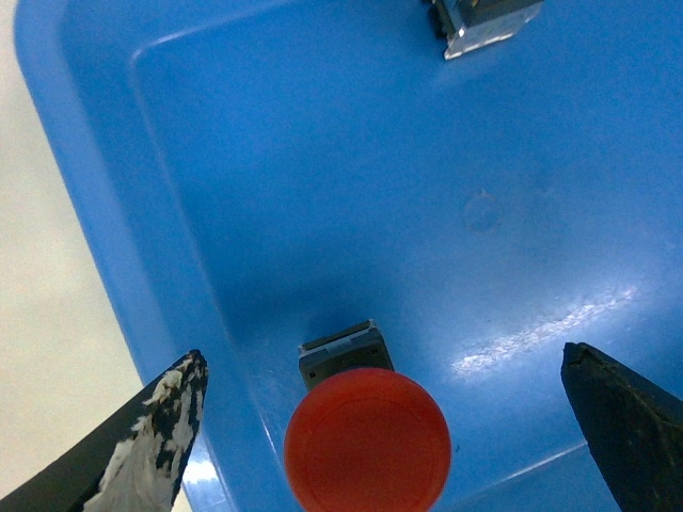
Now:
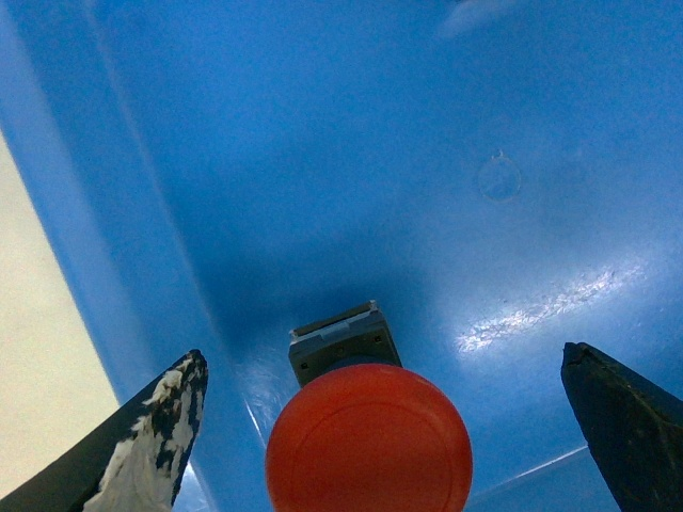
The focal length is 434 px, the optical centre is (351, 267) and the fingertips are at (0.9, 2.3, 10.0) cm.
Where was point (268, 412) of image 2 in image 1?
[278, 419]
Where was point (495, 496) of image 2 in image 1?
[483, 498]
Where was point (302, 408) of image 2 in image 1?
[312, 403]
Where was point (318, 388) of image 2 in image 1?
[326, 388]
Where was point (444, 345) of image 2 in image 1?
[435, 360]
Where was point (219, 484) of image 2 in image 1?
[236, 482]
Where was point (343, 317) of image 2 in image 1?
[345, 333]
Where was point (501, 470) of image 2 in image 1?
[488, 474]
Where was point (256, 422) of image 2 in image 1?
[267, 429]
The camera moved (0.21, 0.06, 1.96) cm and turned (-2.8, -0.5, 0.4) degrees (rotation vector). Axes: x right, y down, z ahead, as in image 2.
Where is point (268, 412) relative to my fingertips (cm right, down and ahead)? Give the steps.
Same point in image 1: (278, 419)
Lens distortion: small
With the camera's turn undone = (278, 419) rotated by (2.8, 0.5, -0.4) degrees = (284, 396)
Shift in x = 284 - 268 = 16 px
Pixels from centre = 284 - 351 = -67 px
Depth = (focal length × move right - pixels from centre × move ahead) / shift = (434 × 0.21 - (-67) × 1.96) / 16 = (91.14 - (-131.32)) / 16 = 222.46 / 16 = 13.9 cm
Right of the camera = (x - centre x) × depth / focal length = (268 - 351) × 13.9 / 434 = -2.7 cm
Down from the camera = (y - centre y) × depth / focal length = (412 - 267) × 13.9 / 434 = 4.6 cm
From the fingertips = (right, down, depth) - fingertips = (-2.7, 4.6, 13.9) - (0.9, 2.3, 10.0) = (-3.6, 2.3, 3.9) cm
Would the fingertips close on that exact spot? no
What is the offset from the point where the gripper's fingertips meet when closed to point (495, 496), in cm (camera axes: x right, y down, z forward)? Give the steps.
Same point in image 1: (483, 498)
Lens distortion: small
With the camera's turn undone = (483, 498) rotated by (2.8, 0.5, -0.4) degrees = (485, 471)
Shift in y = 471 - 496 = -25 px
Pixels from centre = 471 - 267 = 204 px
Depth = (focal length × move down - pixels from centre × move ahead) / shift = (434 × 0.06 - 204 × 1.96) / (-25) = (26.04 - 399.84) / (-25) = -373.8 / (-25) = 15.0 cm
Right of the camera = (x - centre x) × depth / focal length = (495 - 351) × 15.0 / 434 = 5.0 cm
Down from the camera = (y - centre y) × depth / focal length = (496 - 267) × 15.0 / 434 = 7.9 cm
From the fingertips = (right, down, depth) - fingertips = (5.0, 7.9, 15.0) - (0.9, 2.3, 10.0) = (4.1, 5.6, 5.0) cm
Would the fingertips close on that exact spot? no
